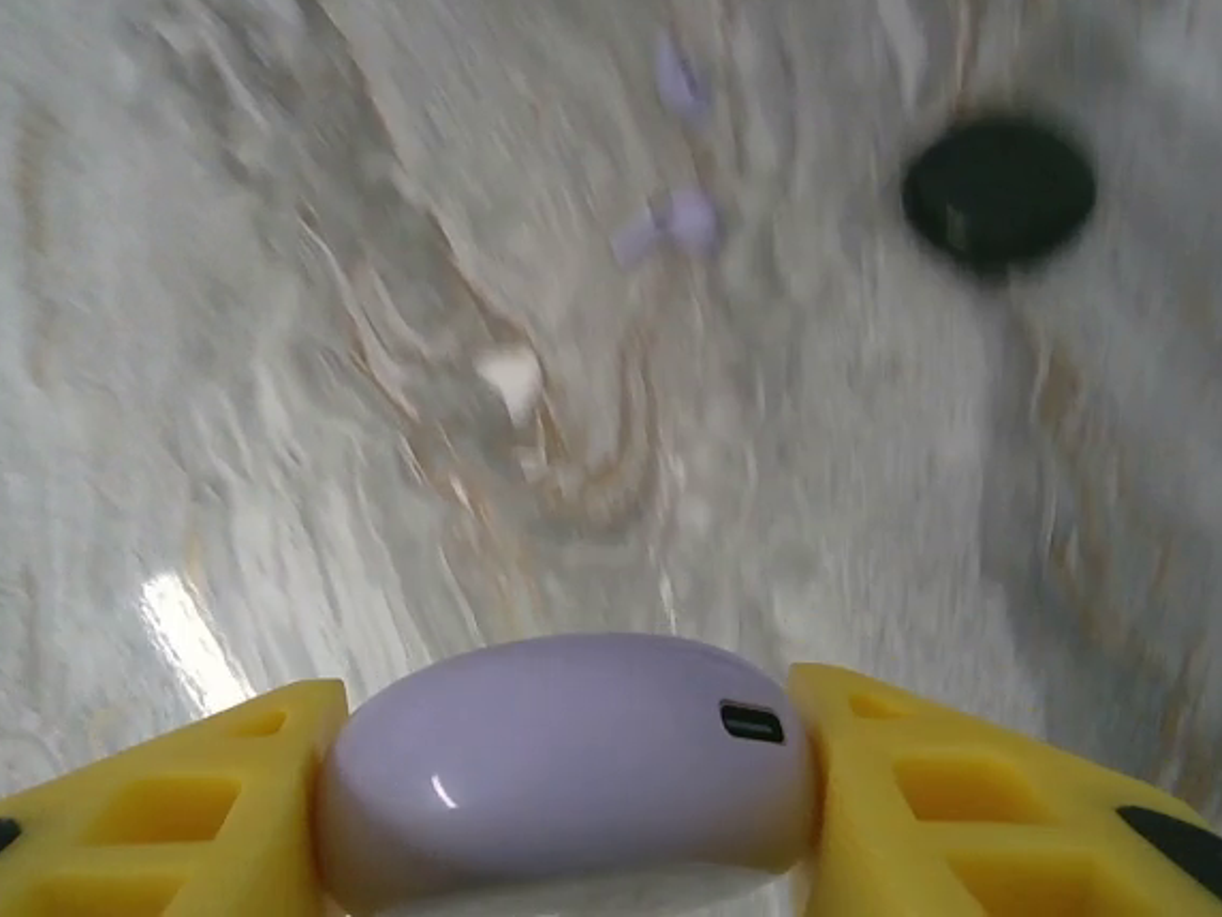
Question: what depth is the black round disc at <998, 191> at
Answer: 225 millimetres.

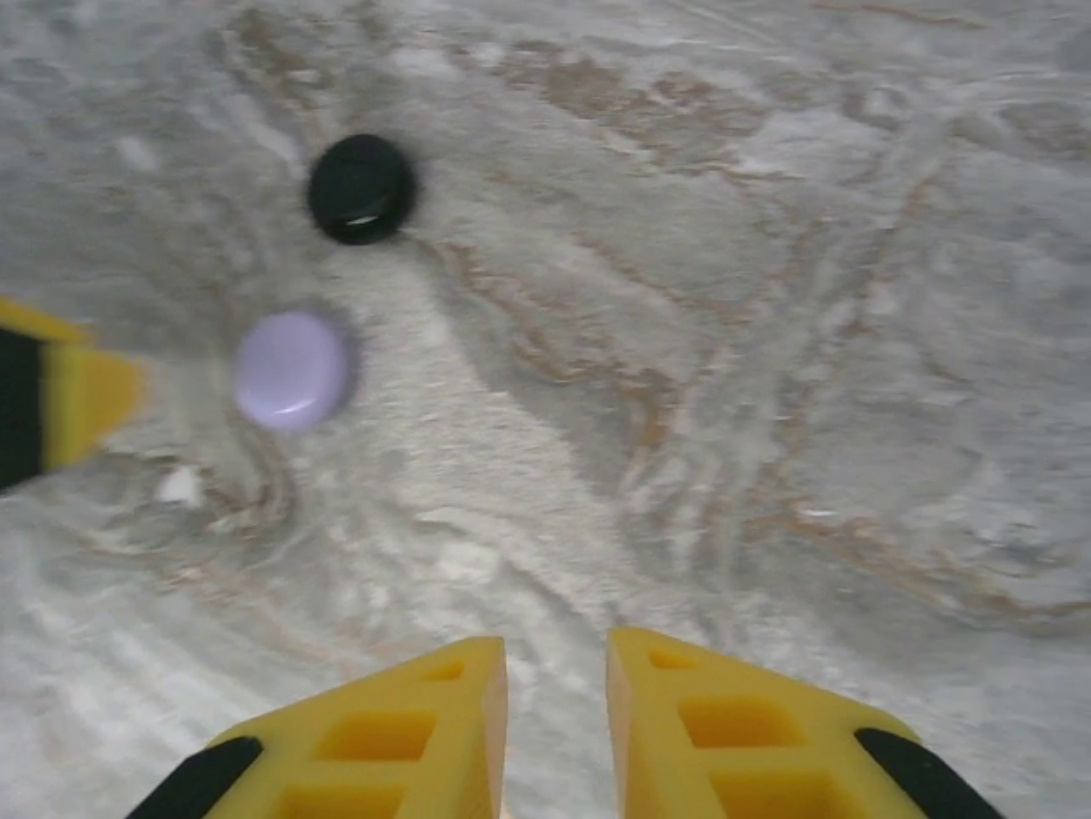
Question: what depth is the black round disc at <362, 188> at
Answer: 277 millimetres.

